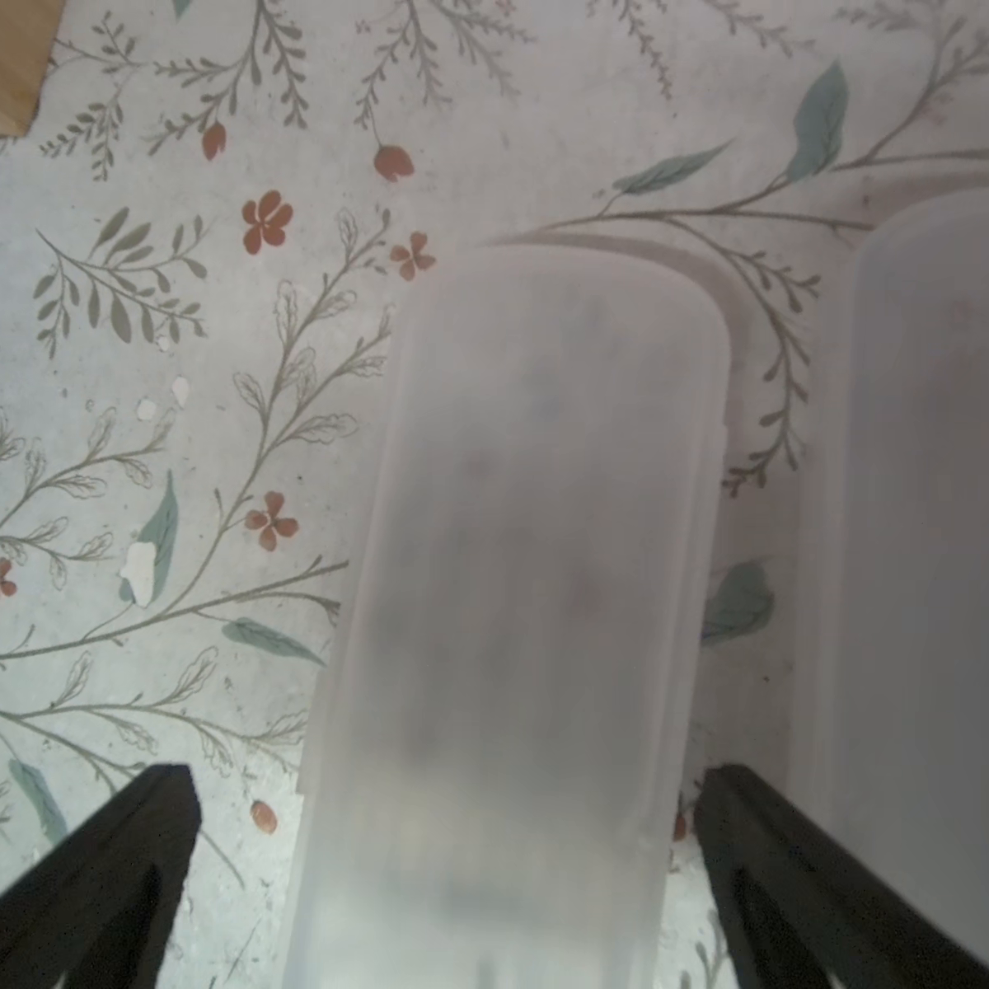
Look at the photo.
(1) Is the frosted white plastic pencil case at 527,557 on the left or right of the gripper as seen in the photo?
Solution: Right.
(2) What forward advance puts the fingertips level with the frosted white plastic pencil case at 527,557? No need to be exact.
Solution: 5 cm.
